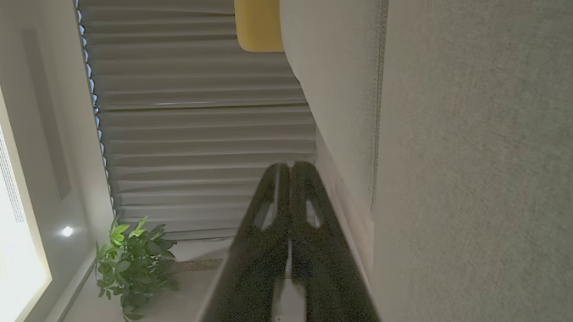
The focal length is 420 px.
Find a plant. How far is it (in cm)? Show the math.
Position in the image: (133, 264)
Endpoints: (133, 225), (139, 318)
Size in the image = sqrt((139 - 133)^2 + (318 - 225)^2) = 93 px
True size: about 76.0 cm
Depth = focal length * true size / size in the image = 420 * 76.0 / 93 = 343.2 cm
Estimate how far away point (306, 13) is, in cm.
111.4
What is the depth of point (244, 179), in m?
4.21
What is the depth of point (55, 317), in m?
3.33
